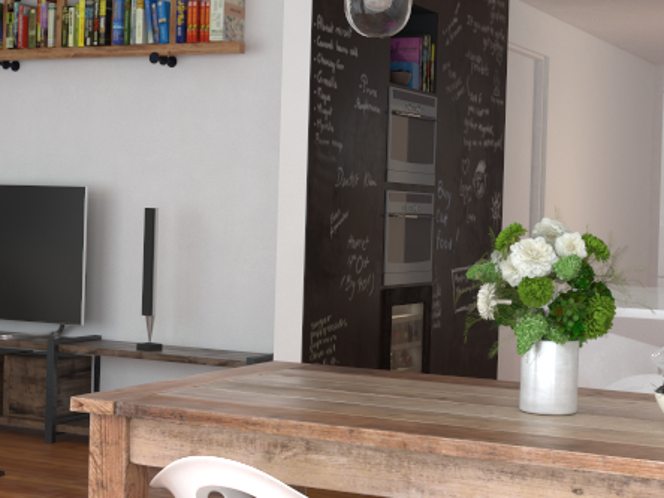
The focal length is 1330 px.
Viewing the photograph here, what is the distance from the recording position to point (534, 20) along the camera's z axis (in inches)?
327

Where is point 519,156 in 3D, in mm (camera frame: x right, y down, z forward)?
(1197, -591, 8426)

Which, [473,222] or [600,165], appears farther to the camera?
[600,165]

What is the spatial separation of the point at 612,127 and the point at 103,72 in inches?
180

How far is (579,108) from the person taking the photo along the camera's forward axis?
364 inches

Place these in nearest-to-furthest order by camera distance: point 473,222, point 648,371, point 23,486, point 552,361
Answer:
point 552,361 < point 648,371 < point 23,486 < point 473,222

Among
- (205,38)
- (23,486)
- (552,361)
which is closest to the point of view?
(552,361)

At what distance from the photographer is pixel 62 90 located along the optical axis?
22.9 feet

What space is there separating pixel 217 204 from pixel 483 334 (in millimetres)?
1974

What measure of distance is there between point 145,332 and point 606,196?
445 centimetres

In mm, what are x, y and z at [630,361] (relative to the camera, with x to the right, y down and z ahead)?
(1065, 400, 4724)

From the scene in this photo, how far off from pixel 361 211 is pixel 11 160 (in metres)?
2.11

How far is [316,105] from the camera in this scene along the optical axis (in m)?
5.75

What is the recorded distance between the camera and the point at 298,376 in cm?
357

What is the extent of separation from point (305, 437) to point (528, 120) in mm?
6045

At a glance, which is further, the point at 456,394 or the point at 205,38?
the point at 205,38

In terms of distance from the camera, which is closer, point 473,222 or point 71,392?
point 71,392

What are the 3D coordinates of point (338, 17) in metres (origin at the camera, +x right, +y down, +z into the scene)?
(0.03, -1.03, 5.90)

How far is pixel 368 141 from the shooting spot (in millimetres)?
6227

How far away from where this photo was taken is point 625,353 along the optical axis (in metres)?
4.73

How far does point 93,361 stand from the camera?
6909mm

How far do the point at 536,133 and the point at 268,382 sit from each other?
553 centimetres

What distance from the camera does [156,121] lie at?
672 centimetres
